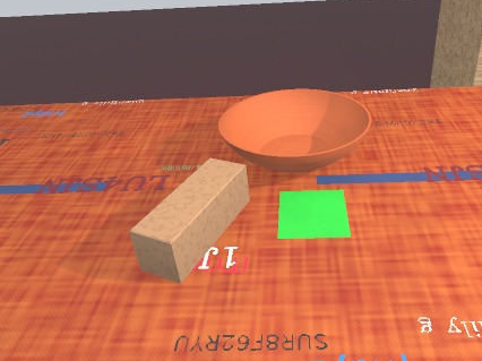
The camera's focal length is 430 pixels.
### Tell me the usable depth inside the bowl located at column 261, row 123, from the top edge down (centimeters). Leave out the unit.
3.5

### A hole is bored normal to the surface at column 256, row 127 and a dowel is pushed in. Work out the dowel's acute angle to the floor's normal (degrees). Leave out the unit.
41

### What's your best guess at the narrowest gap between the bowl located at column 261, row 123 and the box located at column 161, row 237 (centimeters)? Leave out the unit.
1.2

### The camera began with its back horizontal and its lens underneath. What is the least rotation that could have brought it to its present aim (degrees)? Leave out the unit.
57

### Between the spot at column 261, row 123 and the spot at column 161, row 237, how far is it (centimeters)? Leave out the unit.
19.3

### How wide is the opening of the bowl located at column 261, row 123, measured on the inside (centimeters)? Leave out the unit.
13.0

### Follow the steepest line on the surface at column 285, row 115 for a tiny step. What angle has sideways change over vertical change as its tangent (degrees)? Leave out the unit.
47

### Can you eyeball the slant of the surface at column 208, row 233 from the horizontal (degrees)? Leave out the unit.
90

